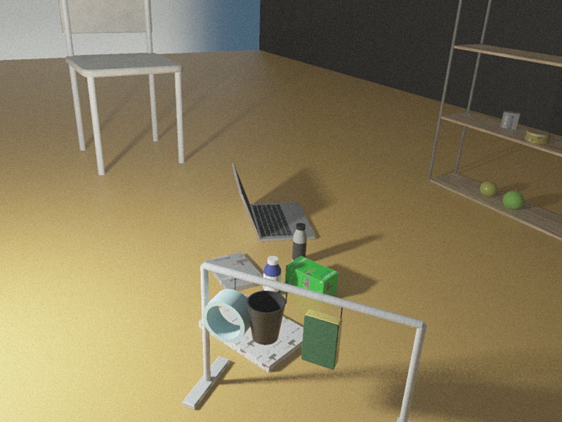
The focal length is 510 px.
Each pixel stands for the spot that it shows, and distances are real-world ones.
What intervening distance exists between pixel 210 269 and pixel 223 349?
1.108 ft

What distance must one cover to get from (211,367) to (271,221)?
0.78m

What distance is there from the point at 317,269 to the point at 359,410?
0.47 meters

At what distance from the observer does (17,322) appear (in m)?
1.32

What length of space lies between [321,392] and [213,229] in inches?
33.16

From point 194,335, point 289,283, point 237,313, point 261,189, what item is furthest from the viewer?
point 261,189

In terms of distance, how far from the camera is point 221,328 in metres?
1.03

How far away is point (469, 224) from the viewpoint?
1.97m

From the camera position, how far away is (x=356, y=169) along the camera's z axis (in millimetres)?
2467

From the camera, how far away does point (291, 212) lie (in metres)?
1.96

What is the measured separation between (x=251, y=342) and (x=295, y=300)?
9.48 inches

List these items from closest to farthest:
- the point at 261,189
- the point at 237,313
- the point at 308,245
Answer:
the point at 237,313, the point at 308,245, the point at 261,189

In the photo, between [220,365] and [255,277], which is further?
[220,365]

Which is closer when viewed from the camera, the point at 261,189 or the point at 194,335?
the point at 194,335

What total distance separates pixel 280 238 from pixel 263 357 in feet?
2.03

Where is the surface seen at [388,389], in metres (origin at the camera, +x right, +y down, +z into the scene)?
(0.247, 0.408, 1.158)

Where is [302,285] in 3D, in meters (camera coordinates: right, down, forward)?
(0.063, 0.220, 1.483)

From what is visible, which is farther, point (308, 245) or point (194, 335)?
point (308, 245)

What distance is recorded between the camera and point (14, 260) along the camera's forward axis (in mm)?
1588

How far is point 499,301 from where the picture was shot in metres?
1.50

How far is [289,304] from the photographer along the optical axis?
4.725 feet

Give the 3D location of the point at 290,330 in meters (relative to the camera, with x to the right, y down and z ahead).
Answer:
(0.024, 0.308, 1.306)

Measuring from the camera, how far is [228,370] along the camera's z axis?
119.1cm
